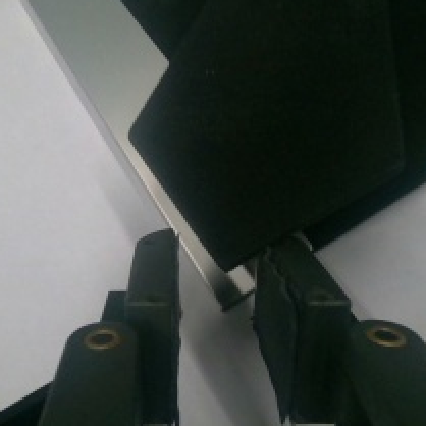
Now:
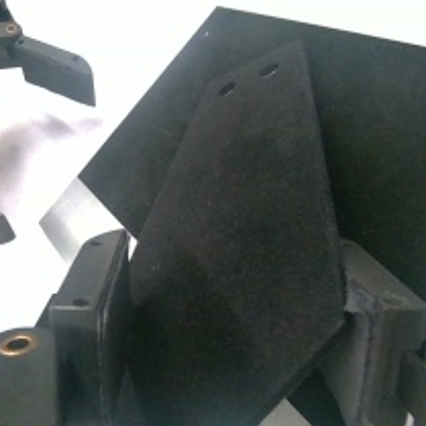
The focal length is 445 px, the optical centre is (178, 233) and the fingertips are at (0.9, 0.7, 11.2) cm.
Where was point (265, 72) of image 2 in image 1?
out of view
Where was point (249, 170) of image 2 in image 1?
[316, 14]
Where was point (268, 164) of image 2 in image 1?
[337, 15]
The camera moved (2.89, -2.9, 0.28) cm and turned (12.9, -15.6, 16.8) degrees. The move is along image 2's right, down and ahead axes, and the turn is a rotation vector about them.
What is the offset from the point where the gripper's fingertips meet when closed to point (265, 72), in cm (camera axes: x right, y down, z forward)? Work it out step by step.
In image 1: out of view, so can't triangulate
Depth ≈ 15.4 cm
Right of the camera = (x - centre x) * depth / focal length = (265 - 178) * 15.4 / 445 = 3.0 cm
Down from the camera = (y - centre y) * depth / focal length = (72 - 233) * 15.4 / 445 = -5.6 cm
From the fingertips = (right, down, depth) - fingertips = (3.0, -5.6, 15.4) - (0.9, 0.7, 11.2) = (2.1, -6.3, 4.2) cm
Would the fingertips close on that exact spot? no
